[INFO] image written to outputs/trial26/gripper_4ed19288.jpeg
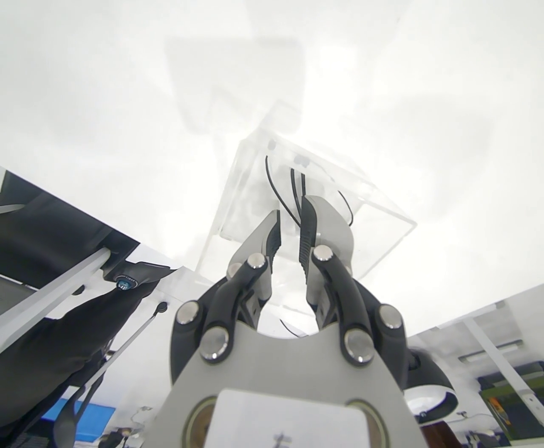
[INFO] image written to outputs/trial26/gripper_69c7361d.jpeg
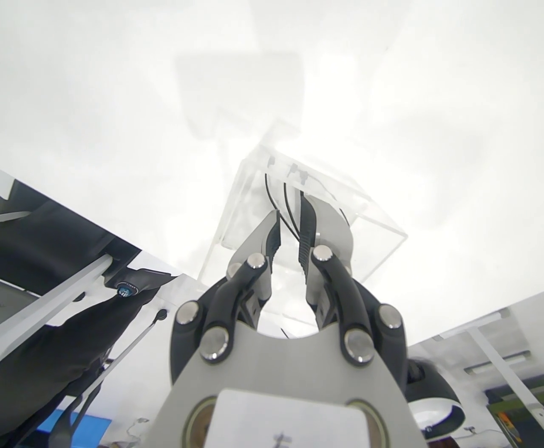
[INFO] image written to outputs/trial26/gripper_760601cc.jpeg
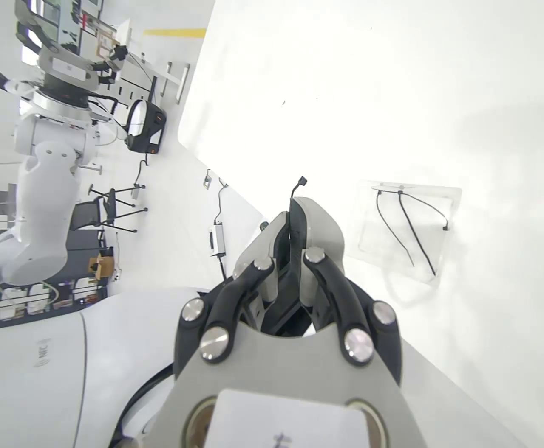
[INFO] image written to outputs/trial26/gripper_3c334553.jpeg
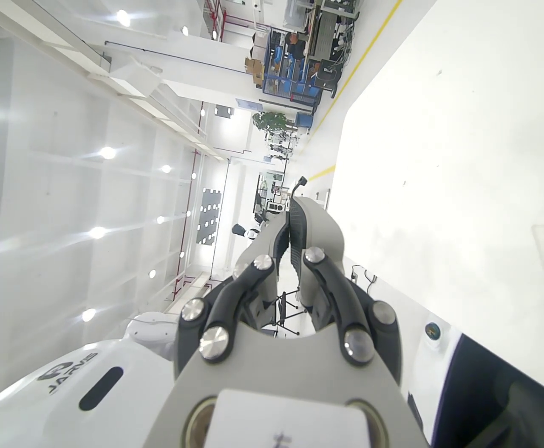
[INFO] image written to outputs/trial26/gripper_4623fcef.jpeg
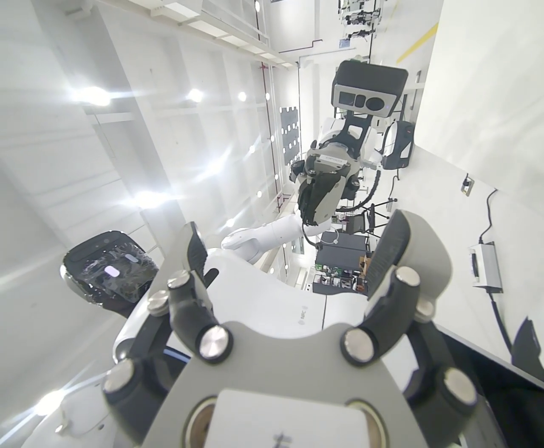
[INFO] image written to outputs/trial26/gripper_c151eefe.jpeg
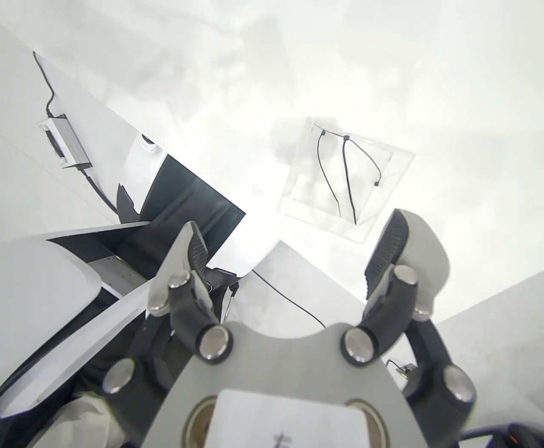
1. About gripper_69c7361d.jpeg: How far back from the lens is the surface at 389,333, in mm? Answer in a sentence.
From where the picture was taken, the surface at 389,333 is about 63 millimetres away.
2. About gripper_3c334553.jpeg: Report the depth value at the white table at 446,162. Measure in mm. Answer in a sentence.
The depth of the white table at 446,162 is 303 millimetres.
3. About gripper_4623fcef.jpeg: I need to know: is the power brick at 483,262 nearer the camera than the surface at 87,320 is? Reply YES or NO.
YES
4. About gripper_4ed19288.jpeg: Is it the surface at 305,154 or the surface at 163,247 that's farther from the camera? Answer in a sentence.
Between the surface at 305,154 and the surface at 163,247, the more distant from the lens is the surface at 163,247.
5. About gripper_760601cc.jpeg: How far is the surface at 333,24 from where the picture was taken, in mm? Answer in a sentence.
The estimated depth of the surface at 333,24 from the camera is 311 millimetres.
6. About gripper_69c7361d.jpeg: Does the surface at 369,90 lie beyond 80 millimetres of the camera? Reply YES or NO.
YES
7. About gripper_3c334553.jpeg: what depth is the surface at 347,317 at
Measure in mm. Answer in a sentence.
The depth of the surface at 347,317 is 65 millimetres.
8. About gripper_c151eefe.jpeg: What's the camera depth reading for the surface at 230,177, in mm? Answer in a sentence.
The surface at 230,177 sits 234 millimetres from the camera.
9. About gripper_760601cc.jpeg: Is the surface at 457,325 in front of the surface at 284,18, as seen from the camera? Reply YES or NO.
YES
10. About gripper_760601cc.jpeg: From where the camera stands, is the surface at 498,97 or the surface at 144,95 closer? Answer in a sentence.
Between the surface at 144,95 and the surface at 498,97, the nearer to the camera turns out to be the surface at 498,97.
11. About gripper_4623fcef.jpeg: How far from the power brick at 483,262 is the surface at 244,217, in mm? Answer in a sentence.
The actual distance between the surface at 244,217 and the power brick at 483,262 is close to 6074 millimetres.
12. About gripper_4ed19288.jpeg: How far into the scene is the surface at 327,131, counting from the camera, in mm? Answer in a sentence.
The surface at 327,131 is at a depth of 114 millimetres.
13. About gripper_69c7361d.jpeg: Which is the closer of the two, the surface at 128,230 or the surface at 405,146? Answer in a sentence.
Depth-wise, of the surface at 128,230 and the surface at 405,146, the nearer is the surface at 405,146.
